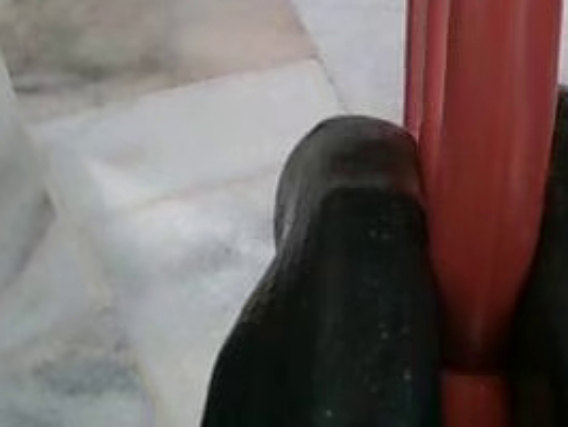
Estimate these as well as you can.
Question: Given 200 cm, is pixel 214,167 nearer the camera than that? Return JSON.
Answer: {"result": true}

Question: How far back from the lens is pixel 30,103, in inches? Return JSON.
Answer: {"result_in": 36.9}

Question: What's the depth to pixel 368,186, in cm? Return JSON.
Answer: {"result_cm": 7.1}

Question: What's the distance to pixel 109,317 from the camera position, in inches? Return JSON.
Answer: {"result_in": 33.4}

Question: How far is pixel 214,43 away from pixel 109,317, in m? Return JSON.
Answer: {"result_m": 0.307}

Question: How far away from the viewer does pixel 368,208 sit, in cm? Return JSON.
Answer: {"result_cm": 6.8}

